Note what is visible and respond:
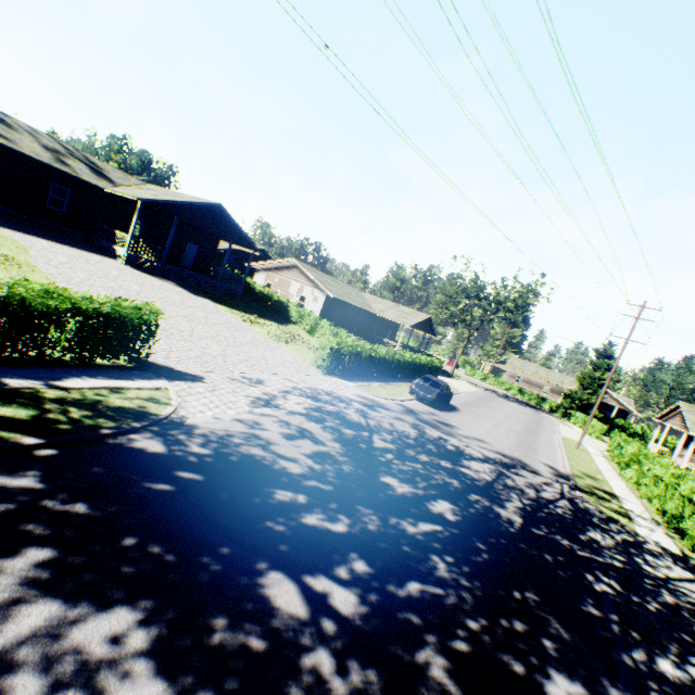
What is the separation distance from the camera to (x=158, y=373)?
10594mm

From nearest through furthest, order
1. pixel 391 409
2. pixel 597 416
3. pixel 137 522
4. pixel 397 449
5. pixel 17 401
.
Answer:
pixel 137 522 < pixel 17 401 < pixel 397 449 < pixel 391 409 < pixel 597 416

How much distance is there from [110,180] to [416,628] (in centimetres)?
3216

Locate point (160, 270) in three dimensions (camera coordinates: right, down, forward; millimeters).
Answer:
(-14411, -5890, 26734)

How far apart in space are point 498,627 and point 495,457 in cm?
1085

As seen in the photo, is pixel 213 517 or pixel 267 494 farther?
pixel 267 494

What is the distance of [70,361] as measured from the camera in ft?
30.7

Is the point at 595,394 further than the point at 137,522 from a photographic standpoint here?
Yes

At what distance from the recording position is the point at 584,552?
9.40m

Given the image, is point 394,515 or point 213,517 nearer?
point 213,517

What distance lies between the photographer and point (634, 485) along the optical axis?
69.6 feet

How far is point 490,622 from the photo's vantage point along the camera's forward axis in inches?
219

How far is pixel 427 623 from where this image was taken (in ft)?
16.7

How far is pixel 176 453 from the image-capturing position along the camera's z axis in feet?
22.6

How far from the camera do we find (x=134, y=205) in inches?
1048

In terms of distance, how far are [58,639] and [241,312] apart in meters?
24.6

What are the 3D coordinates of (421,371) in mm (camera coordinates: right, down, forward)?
(7037, 2312, 32875)

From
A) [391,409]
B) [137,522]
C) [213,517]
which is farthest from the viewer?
[391,409]

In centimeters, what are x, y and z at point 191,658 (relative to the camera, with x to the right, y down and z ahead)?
(-159, 318, 355)

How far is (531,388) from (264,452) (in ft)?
229

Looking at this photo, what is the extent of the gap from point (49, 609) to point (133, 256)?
24417 millimetres

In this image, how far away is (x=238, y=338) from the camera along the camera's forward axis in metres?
18.5

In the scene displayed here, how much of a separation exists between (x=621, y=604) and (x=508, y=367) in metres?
66.9
